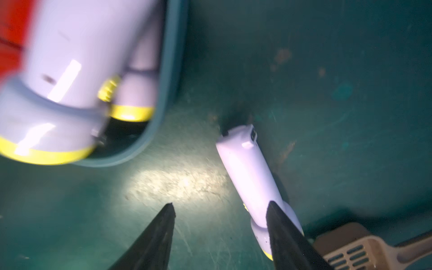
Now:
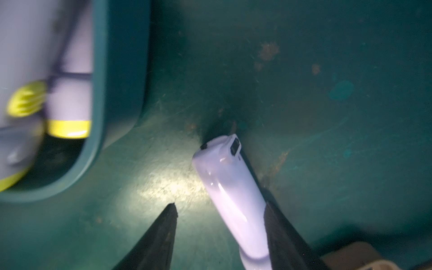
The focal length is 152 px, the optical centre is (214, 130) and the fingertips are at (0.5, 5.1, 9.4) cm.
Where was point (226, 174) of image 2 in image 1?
[245, 157]
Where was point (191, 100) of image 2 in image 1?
[214, 94]
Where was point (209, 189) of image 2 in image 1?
[229, 170]
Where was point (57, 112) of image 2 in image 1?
[123, 100]
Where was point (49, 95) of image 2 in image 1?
[119, 86]
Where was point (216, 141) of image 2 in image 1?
[236, 130]
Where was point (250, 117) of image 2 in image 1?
[265, 111]
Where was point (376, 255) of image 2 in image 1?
[366, 232]
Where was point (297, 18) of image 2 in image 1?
[308, 29]
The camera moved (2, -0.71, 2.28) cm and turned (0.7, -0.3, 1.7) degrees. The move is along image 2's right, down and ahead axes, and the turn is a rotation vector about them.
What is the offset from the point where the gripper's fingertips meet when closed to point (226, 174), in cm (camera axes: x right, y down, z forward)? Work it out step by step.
Match in image 1: (245, 157)
Lens distortion: small
Without the rotation = (245, 157) rotated by (-0.7, 0.3, -1.7) degrees = (247, 158)
Parallax in x = 247 − 226 = 21 px
Pixels from centre = 247 − 214 = 33 px
Depth = (focal length × move right − pixels from centre × move ahead) ÷ parallax = (152 × 2 − 33 × 2.28) ÷ 21 = (304 − 75.24) ÷ 21 = 228.76 ÷ 21 = 10.9 cm
Right of the camera ≈ 0.8 cm
Down from the camera ≈ 2.9 cm
Offset = (right, down, depth) − fingertips = (0.8, 2.9, 10.9) − (0.5, 5.1, 9.4) = (0.3, -2.2, 1.5) cm
If I closed now, would that point be between the fingertips? no
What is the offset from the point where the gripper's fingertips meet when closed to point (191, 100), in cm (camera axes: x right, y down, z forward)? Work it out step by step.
Match in image 1: (214, 94)
Lens distortion: small
Without the rotation = (214, 94) rotated by (-0.7, 0.3, -1.7) degrees = (214, 96)
Parallax in x = 214 − 191 = 23 px
Pixels from centre = 214 − 214 = 0 px
Depth = (focal length × move right − pixels from centre × move ahead) ÷ parallax = (152 × 2 − 0 × 2.28) ÷ 23 = (304 − 0) ÷ 23 = 304 ÷ 23 = 13.2 cm
Right of the camera = (x − centre x) × depth ÷ focal length = (191 − 214) × 13.2 ÷ 152 = -2.0 cm
Down from the camera = (y − centre y) × depth ÷ focal length = (100 − 130) × 13.2 ÷ 152 = -2.6 cm
Offset = (right, down, depth) − fingertips = (-2.0, -2.6, 13.2) − (0.5, 5.1, 9.4) = (-2.5, -7.7, 3.8) cm
If I closed now, would that point be between the fingertips? no
